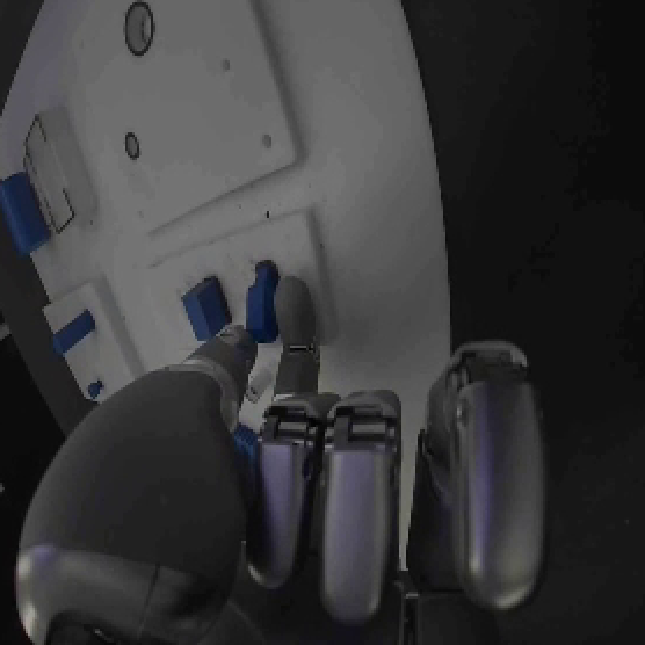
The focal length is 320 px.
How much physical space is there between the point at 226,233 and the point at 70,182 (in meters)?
0.127

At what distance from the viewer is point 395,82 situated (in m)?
0.105

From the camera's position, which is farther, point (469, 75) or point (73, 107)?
point (73, 107)

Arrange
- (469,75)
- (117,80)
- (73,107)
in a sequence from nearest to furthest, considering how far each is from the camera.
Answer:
(469,75) < (117,80) < (73,107)

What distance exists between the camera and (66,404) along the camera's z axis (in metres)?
0.435

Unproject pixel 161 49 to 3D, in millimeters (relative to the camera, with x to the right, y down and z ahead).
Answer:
(-67, -105, 115)

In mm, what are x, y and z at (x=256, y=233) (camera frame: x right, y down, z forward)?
(-29, -33, 140)

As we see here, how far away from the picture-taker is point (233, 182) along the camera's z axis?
13.3 cm

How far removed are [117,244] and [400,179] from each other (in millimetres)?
191

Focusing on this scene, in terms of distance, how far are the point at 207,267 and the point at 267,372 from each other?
6.1cm

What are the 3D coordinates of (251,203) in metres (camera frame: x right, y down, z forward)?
(-0.032, -0.046, 0.144)

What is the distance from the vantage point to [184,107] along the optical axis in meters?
0.124

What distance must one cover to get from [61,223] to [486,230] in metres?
0.262

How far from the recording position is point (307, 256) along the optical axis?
13.5cm

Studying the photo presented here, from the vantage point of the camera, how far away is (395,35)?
0.098m

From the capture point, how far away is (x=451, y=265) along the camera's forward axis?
130mm

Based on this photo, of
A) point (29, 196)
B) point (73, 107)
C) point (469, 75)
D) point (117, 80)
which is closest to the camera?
point (469, 75)

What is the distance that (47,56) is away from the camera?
141mm

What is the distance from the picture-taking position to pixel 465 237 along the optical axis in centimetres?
12.3

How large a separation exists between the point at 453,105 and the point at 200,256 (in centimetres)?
13.0

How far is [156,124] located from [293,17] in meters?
0.079

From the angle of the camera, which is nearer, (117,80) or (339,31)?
(339,31)
